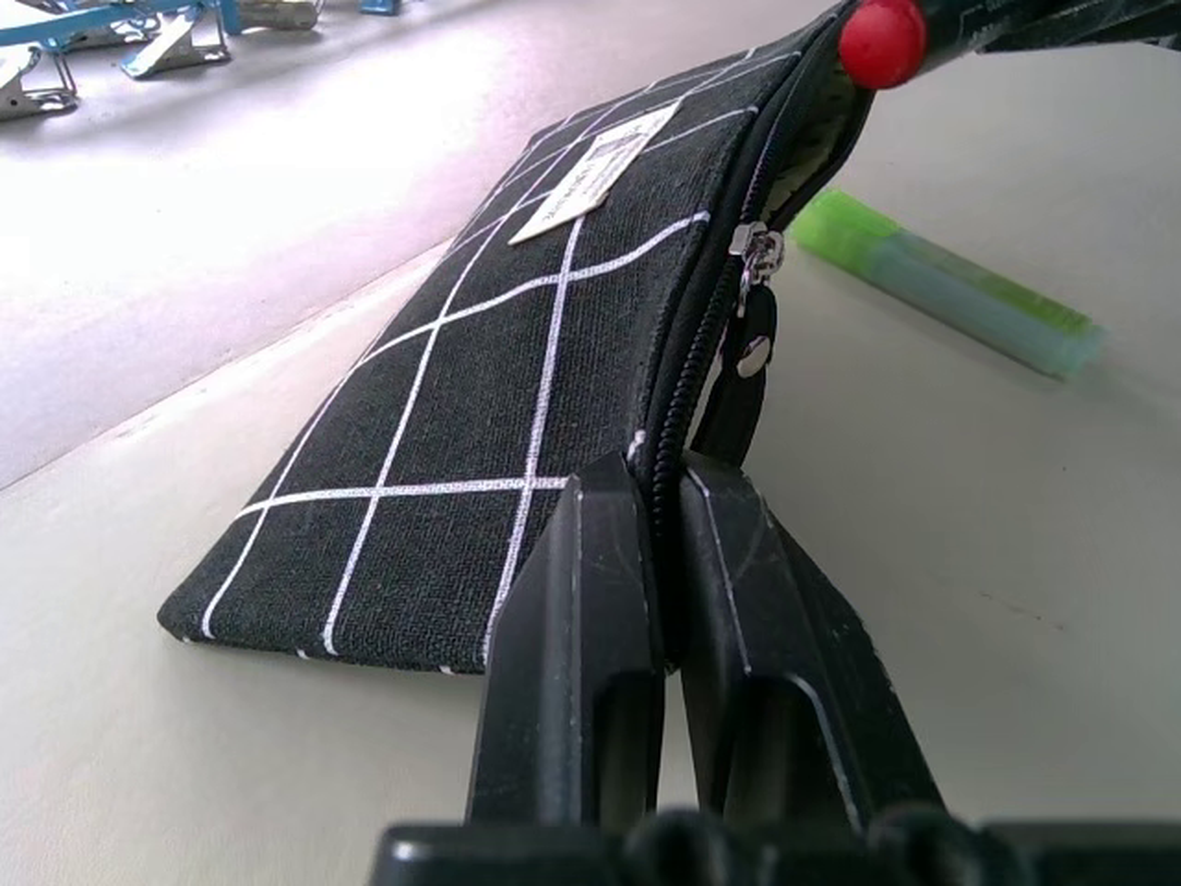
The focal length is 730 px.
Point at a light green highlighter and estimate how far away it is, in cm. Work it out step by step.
Position in the image: (951, 288)
Edges: (931, 316), (961, 256)
Span in pixels = √((961 - 931)² + (316 - 256)²) = 67 px
Real span ≈ 2.4 cm
Distance from the camera = focal length × real span / span in pixels = 730 × 2.4 / 67 = 26.1 cm
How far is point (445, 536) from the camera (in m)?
0.130
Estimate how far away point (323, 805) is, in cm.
13.7
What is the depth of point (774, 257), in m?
0.124
